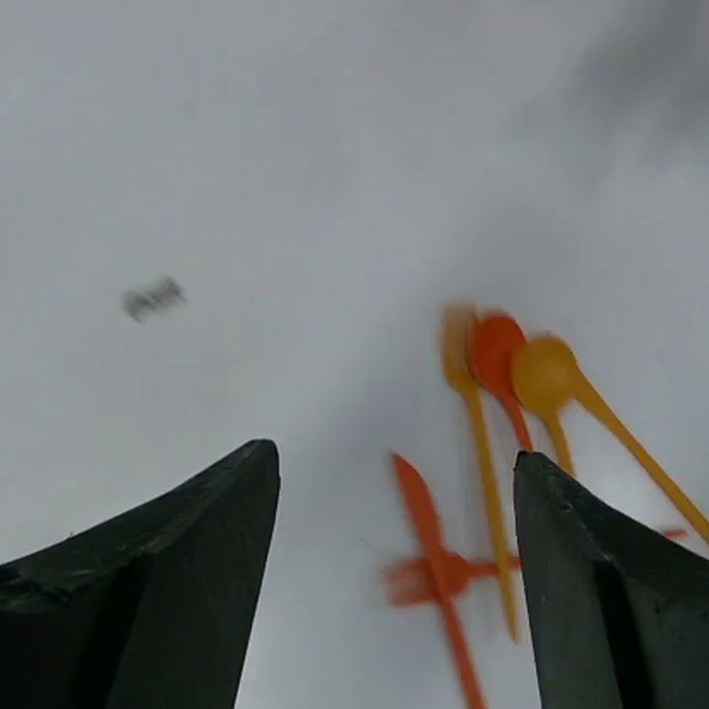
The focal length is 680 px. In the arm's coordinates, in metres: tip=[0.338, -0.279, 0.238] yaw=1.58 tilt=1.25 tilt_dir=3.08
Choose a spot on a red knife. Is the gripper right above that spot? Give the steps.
Red knife: pixel (434, 554)
Where the gripper would land: (329, 560)
Gap right in the picture ≈ 0.054 m
Gap up in the picture ≈ 0.006 m
Picture right, in the arm's axes = (cos(yaw), sin(yaw)) = (cos(1.58), sin(1.58)) = (-0.009, 1.000)
Picture up, in the arm's axes = (-sin(yaw), cos(yaw)) = (-1.000, -0.009)
Move = gap right * picture right + gap up * picture up = 0.054 * (-0.009, 1.000) + 0.006 * (-1.000, -0.009) = (-0.006, 0.054) m
New position = tip + move = (0.338, -0.279) + (-0.006, 0.054) = (0.332, -0.225) m
Length of the move = sqrt((-0.006)^2 + 0.054^2) = 0.054 m
Lined up (within 0.02 m)? 0.054 >= 0.02, so no
